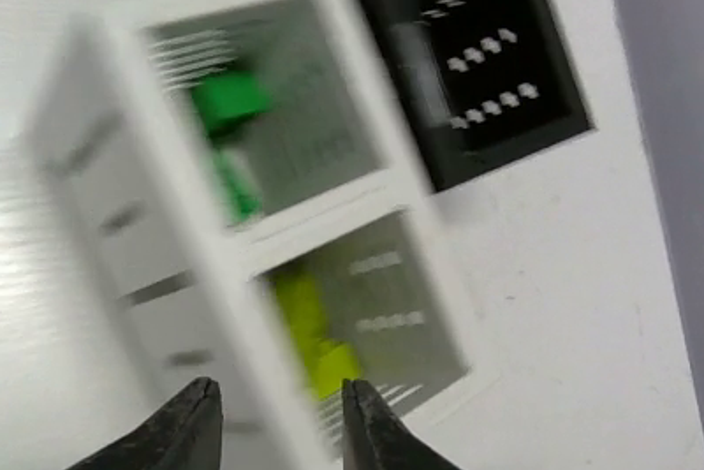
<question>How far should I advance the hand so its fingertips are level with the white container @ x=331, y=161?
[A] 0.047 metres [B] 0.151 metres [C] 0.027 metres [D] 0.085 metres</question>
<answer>[B]</answer>
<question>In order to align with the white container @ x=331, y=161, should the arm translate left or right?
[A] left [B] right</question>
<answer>[B]</answer>
